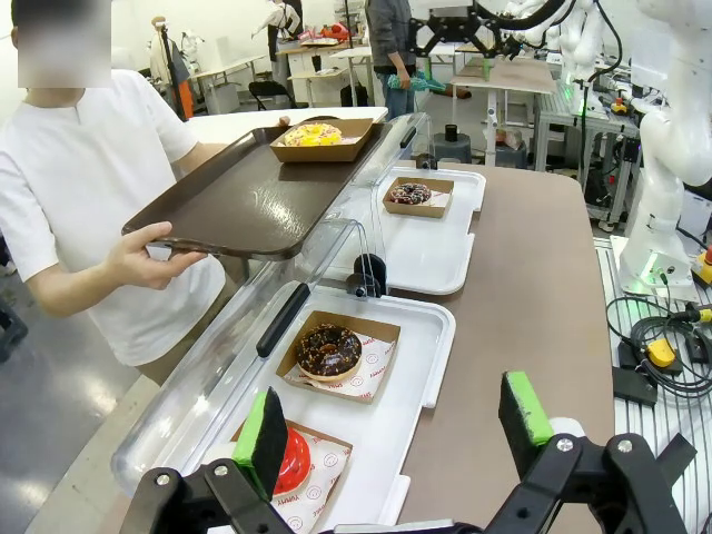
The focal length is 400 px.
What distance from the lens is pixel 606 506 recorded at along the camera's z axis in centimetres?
8.0

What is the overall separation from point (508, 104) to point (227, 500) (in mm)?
4146

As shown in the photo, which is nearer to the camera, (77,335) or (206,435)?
(206,435)

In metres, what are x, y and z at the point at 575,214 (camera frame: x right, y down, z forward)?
(0.505, -0.135, 0.824)

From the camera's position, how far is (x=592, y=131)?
1802mm

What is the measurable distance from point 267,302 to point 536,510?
14.98 inches

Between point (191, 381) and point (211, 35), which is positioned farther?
point (211, 35)

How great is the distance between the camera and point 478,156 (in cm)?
284.7

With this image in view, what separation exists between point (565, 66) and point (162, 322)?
2516mm

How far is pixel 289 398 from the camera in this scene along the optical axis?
1.734 ft

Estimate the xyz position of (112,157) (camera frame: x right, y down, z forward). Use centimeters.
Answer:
(-37.3, -17.8, 52.7)

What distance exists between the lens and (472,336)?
1.934ft

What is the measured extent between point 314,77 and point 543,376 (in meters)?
3.072

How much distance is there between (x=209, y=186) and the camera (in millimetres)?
592

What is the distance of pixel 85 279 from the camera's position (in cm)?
43.7

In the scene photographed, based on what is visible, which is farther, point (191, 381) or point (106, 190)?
point (106, 190)

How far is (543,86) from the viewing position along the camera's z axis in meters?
1.778
